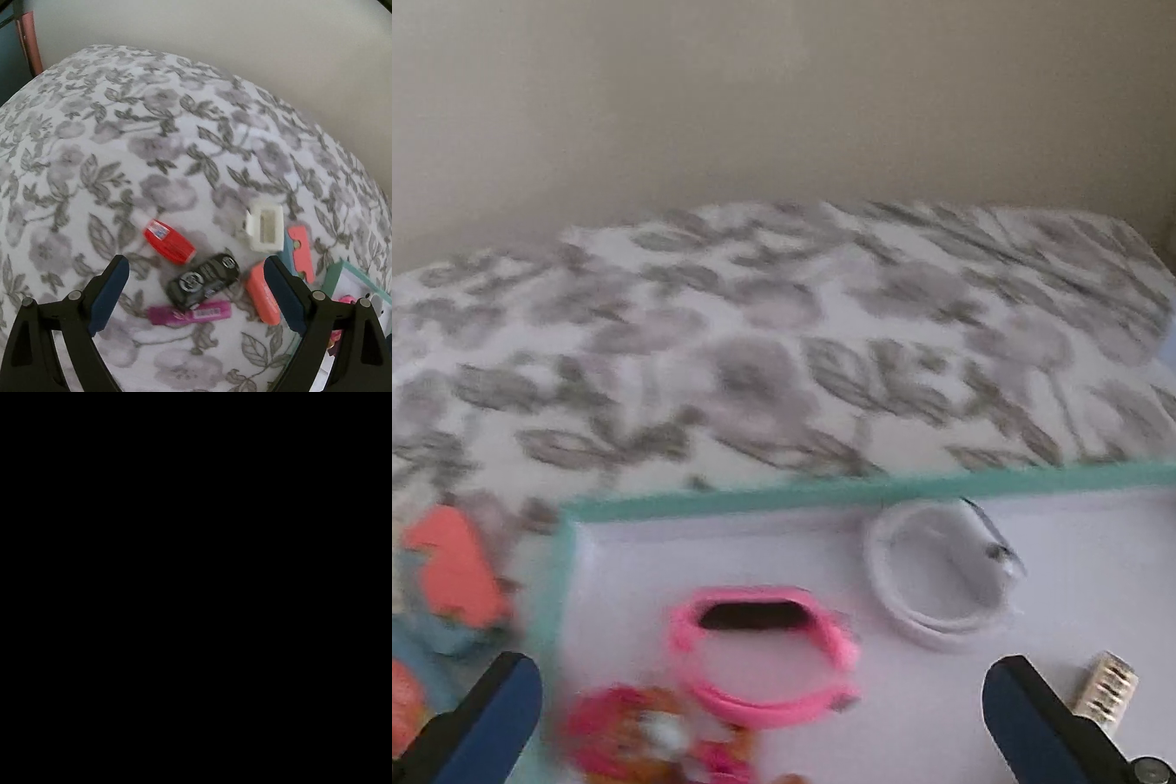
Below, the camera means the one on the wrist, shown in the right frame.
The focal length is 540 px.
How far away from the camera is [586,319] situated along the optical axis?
322 mm

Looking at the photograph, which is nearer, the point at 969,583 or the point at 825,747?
the point at 825,747

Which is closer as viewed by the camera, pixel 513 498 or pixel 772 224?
pixel 513 498

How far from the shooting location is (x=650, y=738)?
0.422ft

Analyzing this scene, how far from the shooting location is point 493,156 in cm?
39.2

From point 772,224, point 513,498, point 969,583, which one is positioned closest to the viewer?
point 969,583

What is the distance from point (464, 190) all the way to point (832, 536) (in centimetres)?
44.7

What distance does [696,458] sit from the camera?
241mm

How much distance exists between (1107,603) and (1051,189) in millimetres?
395

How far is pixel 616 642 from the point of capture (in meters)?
0.180

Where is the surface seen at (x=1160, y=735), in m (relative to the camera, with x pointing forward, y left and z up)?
(0.138, -0.153, -0.123)

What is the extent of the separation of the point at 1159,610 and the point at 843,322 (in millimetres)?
222

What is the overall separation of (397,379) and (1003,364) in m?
0.389

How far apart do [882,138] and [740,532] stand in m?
0.355

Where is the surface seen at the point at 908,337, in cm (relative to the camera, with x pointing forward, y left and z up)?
(29.1, -6.9, 3.1)

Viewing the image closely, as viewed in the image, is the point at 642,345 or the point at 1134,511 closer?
the point at 1134,511

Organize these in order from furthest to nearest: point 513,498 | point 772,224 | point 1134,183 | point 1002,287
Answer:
1. point 1134,183
2. point 772,224
3. point 1002,287
4. point 513,498

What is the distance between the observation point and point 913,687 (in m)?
0.164

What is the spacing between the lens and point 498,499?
0.755 feet

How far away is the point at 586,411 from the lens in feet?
0.867

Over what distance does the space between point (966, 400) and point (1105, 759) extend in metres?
0.212

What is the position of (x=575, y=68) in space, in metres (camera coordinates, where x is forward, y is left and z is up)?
(0.354, 0.160, 0.274)

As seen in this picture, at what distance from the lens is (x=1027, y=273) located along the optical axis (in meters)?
0.340
